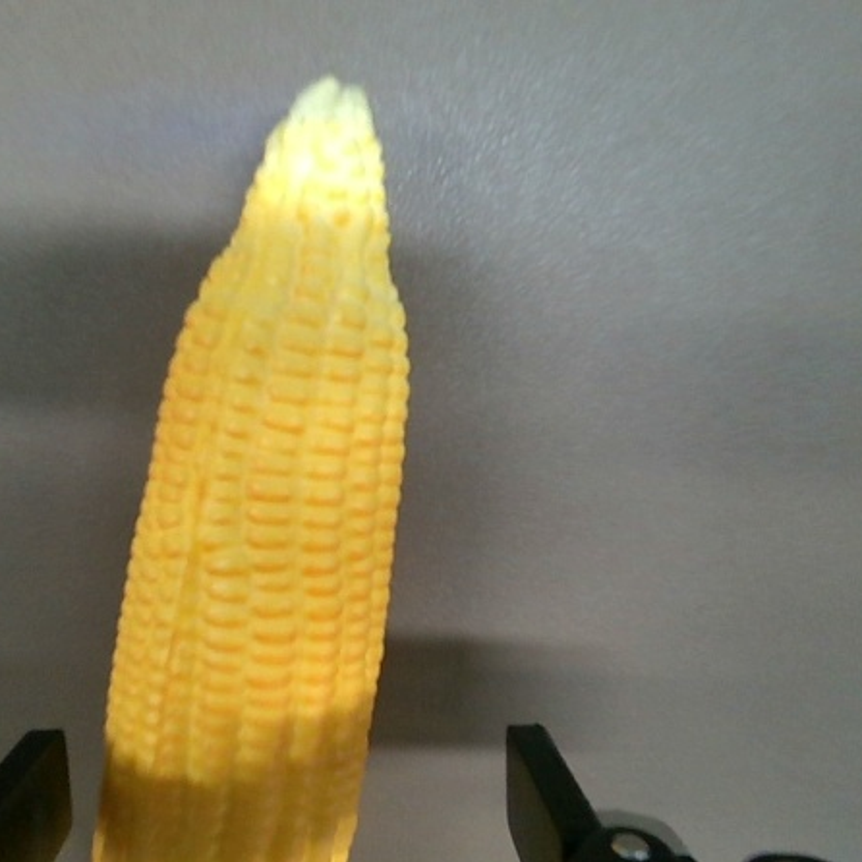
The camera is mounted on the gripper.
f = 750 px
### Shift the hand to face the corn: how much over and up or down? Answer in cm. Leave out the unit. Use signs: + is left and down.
0.1, -5.3

